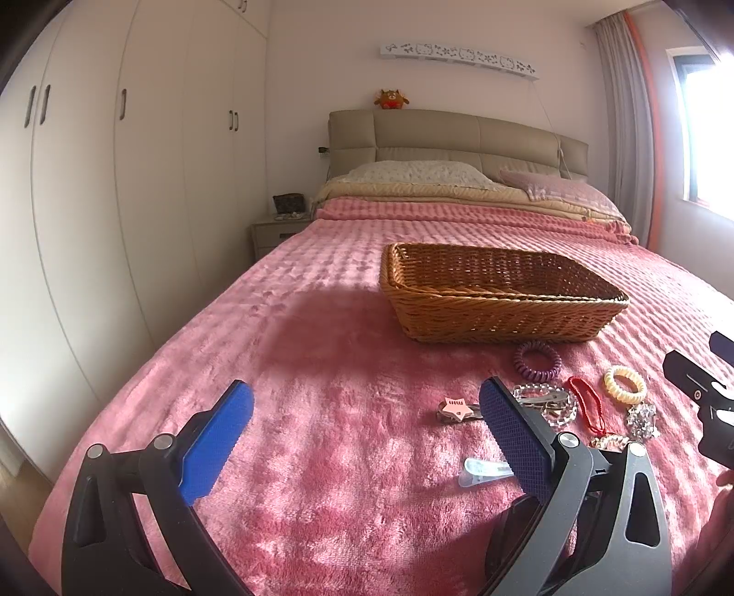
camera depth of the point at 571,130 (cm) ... 142
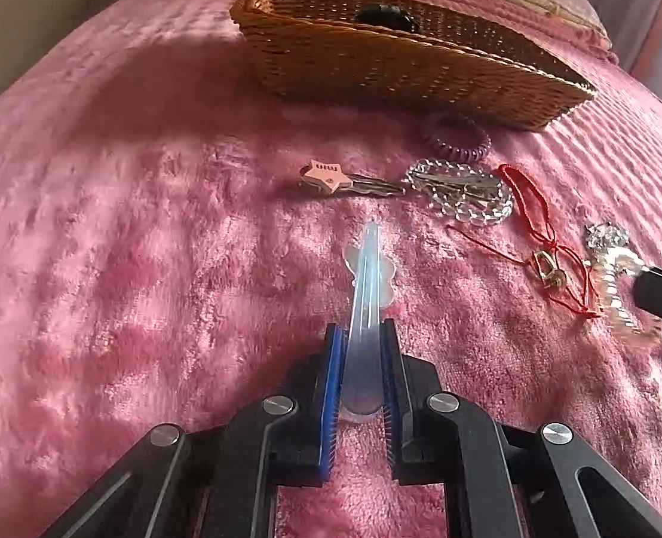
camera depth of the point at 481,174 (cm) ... 21
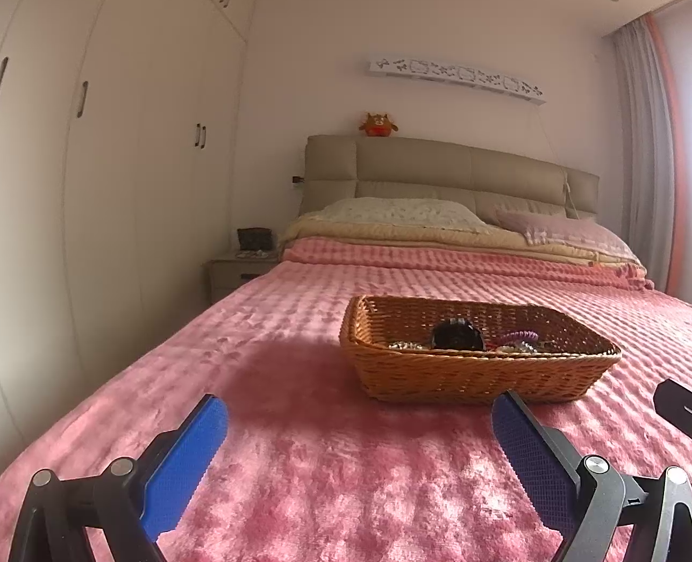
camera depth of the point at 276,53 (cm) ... 178
